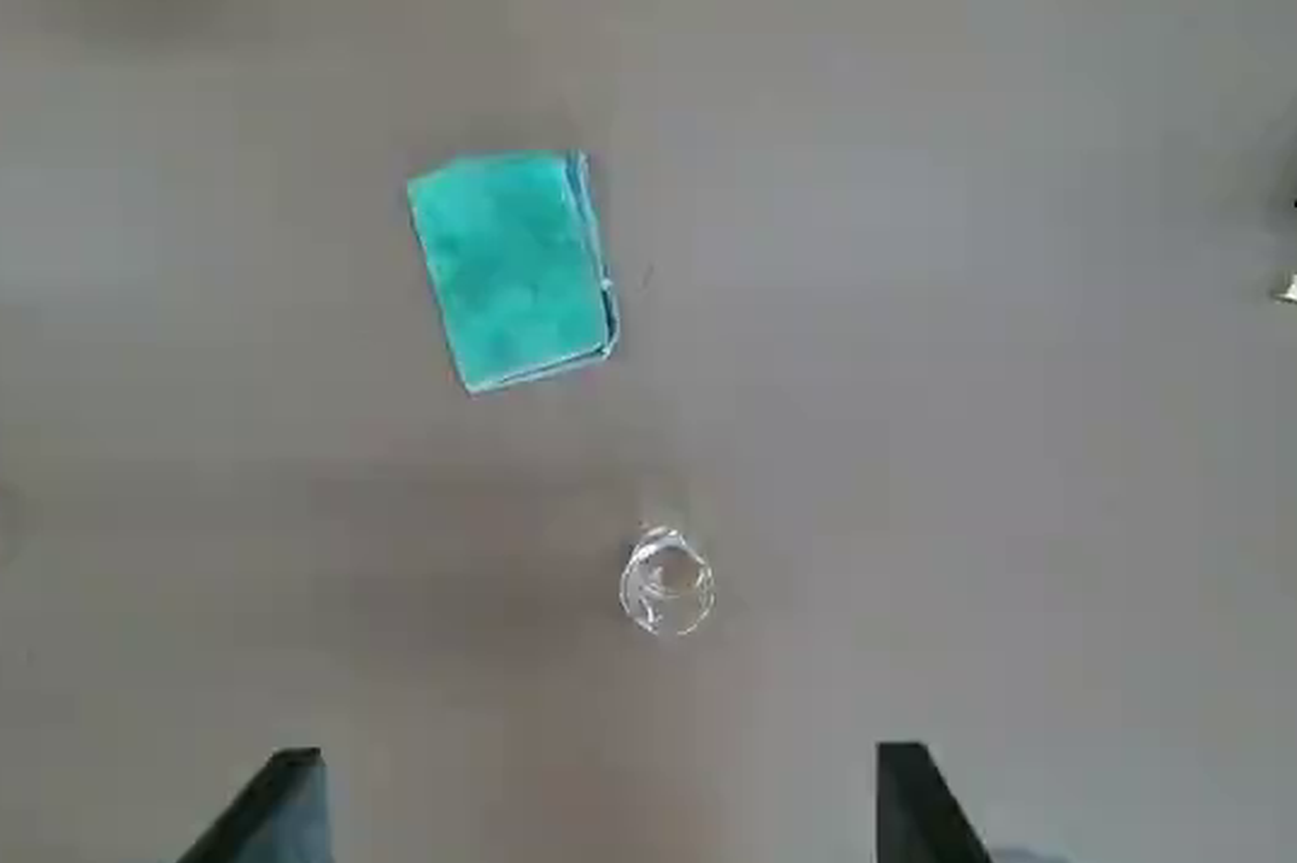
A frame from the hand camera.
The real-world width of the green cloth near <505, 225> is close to 11.4 cm.
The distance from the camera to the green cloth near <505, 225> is 61.6 cm.
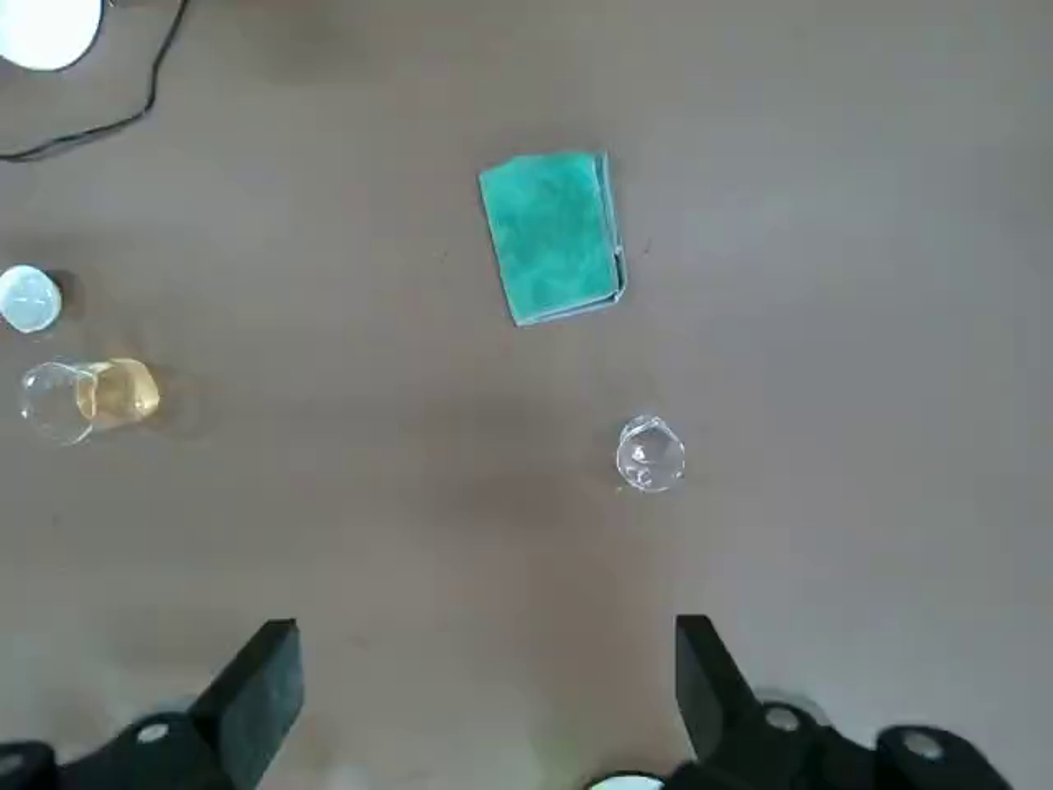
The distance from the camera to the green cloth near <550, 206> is 58.6 cm.
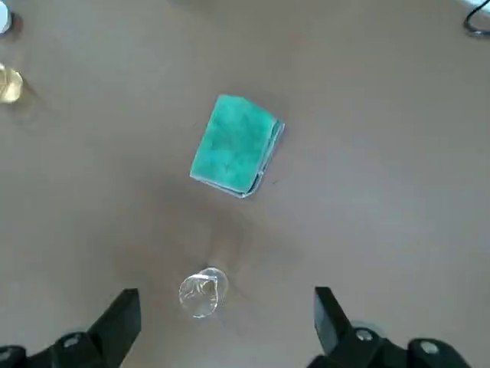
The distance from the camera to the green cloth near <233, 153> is 48.0 cm.
